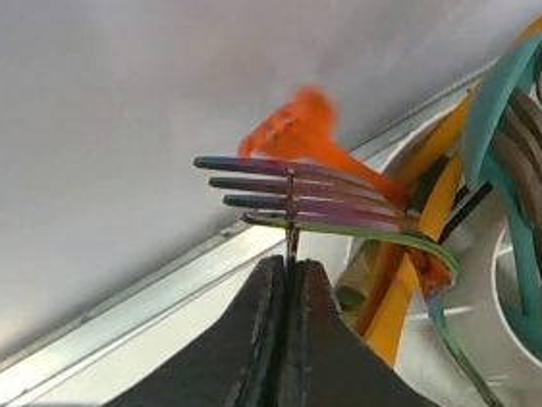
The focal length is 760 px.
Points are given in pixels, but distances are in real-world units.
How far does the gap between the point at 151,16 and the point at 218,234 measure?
0.240 m

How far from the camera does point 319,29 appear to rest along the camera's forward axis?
224 mm

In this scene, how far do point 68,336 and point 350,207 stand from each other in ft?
0.875

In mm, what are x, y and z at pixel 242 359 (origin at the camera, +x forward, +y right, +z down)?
(95, -3, 19)

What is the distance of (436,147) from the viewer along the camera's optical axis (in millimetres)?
245

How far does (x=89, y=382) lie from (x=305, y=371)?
0.869 ft

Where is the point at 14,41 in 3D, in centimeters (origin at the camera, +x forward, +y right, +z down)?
(14.7, -4.8, -3.1)

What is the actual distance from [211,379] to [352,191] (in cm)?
7.9

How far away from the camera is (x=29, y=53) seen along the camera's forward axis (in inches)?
6.01

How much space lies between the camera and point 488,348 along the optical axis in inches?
9.39

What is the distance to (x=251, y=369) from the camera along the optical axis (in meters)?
0.092

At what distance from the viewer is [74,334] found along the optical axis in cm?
38.7

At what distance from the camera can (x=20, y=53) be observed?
0.496ft

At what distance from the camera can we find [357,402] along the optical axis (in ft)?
0.267

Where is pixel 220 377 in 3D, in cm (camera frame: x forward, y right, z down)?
(8.9, -0.6, 2.0)

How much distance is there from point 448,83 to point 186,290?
0.564 ft

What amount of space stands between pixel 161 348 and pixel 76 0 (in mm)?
218

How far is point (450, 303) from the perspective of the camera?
247 millimetres
